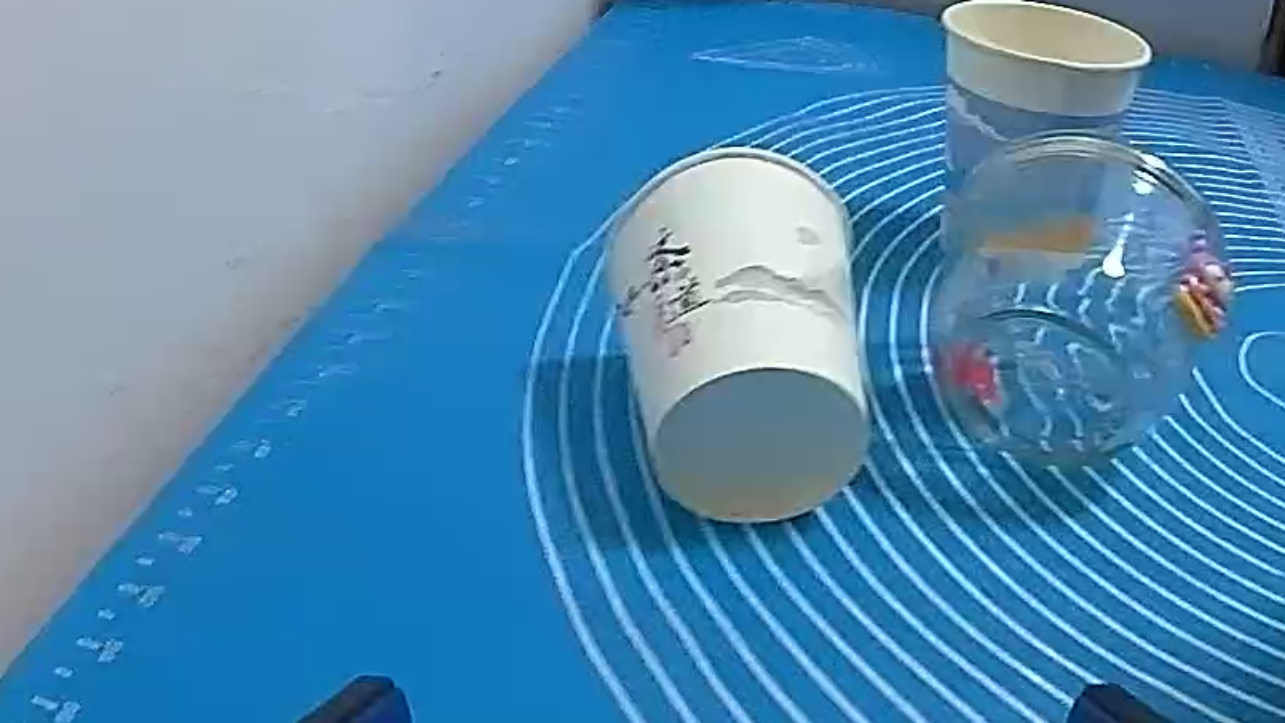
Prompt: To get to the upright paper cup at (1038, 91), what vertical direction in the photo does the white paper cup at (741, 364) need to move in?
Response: Up.

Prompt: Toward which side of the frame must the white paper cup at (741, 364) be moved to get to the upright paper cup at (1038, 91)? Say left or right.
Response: Right.

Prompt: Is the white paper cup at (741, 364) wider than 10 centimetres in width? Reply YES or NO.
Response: NO.

